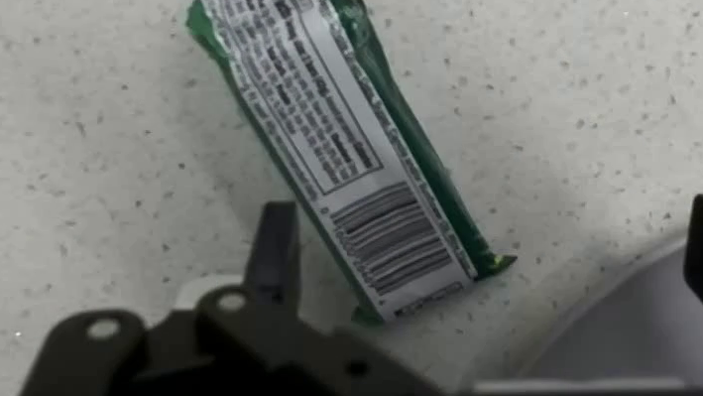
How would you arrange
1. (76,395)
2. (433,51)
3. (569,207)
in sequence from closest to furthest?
(76,395)
(433,51)
(569,207)

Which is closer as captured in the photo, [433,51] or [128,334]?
[128,334]

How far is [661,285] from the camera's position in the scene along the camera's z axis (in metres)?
0.24

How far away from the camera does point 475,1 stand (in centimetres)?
20.7

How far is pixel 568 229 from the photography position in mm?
239

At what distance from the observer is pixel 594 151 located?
0.746 feet

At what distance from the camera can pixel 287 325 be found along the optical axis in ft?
0.34

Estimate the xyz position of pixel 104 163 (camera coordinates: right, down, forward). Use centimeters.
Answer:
(-7.7, -1.1, 22.5)

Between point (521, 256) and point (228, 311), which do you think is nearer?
point (228, 311)

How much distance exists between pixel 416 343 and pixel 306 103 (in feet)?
0.34

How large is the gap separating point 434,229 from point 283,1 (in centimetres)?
7.8

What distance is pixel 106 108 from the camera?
218 millimetres

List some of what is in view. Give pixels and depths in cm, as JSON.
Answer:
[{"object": "green-wrapped snack bar", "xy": [341, 124], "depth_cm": 19.6}]

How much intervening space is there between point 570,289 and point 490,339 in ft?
0.11

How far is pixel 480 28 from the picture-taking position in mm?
210

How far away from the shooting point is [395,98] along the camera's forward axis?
0.668ft

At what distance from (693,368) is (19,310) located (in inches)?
9.17

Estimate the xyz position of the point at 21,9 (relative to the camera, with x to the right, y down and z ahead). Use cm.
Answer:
(-9.5, -5.4, 20.5)
